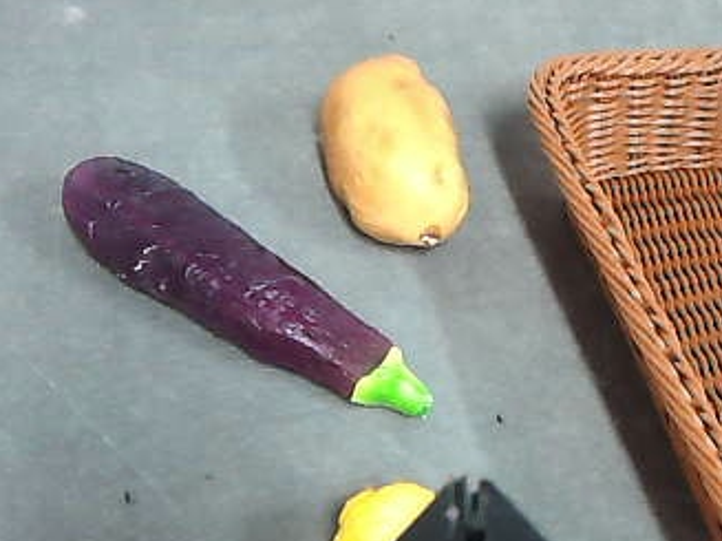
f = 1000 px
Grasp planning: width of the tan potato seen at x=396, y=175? 6.0 centimeters
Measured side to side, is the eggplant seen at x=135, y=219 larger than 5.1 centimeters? nope
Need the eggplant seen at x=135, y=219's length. 16.6 centimeters
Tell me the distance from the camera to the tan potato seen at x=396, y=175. 42.5 centimeters
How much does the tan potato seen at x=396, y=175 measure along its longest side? 8.7 centimeters
